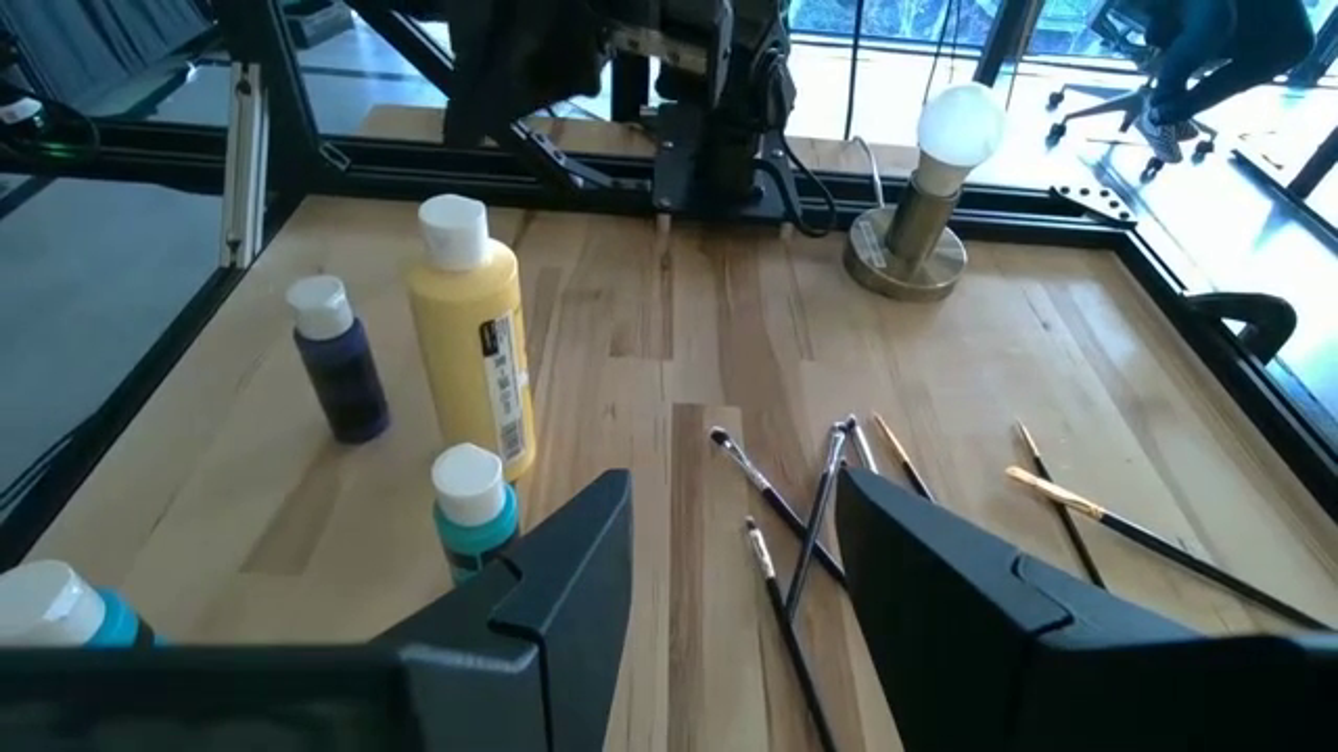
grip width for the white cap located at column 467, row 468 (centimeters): 2.5
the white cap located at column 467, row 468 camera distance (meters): 0.267
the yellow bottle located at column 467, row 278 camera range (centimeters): 29.0
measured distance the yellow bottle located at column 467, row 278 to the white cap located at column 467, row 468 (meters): 0.082
